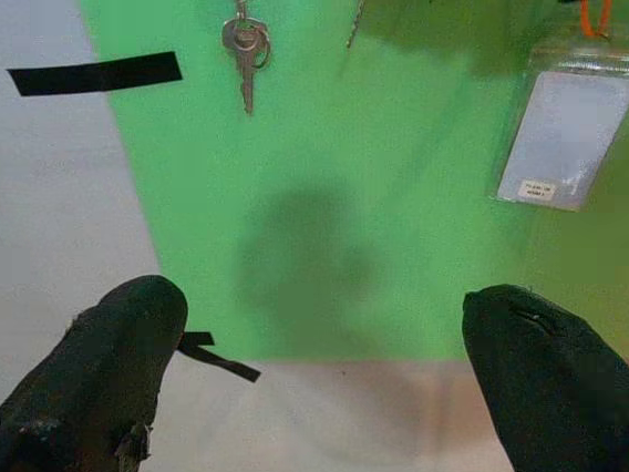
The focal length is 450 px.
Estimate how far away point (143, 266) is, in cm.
35.4
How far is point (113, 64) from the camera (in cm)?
26.8
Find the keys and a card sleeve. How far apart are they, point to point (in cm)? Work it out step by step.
Keys: at (246, 47), depth ≈ 25.4 cm
Card sleeve: at (564, 134), depth ≈ 26.2 cm
Gap in the image plane ≈ 19.1 cm
Depth gap = 26.2 − 25.4 = 0.8 cm
Straight-line distance = √(gap in the image plane² + depth gap²) = √(19.1² + 0.8²) = 19.1 cm
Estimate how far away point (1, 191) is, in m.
0.323
